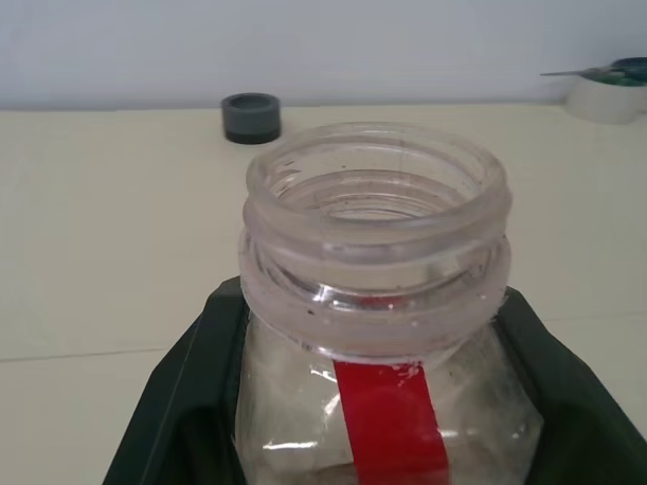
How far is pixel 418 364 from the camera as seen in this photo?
6.9 cm

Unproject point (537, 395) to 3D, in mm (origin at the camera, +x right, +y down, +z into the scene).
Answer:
(32, 23, 63)

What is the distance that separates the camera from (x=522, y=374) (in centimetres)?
6.5

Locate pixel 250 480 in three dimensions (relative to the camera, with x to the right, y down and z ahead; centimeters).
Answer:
(-1.1, 3.7, 6.5)

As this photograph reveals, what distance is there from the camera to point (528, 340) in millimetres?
69

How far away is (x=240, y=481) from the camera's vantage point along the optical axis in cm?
6.4

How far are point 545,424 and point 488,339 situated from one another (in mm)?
15

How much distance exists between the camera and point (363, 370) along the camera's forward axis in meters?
0.067

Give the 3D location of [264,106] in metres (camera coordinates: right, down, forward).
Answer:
(-0.065, -0.150, 0.466)

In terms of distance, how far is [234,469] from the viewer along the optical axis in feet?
0.206

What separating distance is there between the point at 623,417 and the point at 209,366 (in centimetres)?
6.1

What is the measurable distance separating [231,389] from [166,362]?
0.041 ft

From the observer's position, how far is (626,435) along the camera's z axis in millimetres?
60

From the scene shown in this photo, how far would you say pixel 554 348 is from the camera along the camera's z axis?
69mm

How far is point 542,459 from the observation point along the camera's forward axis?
0.210ft
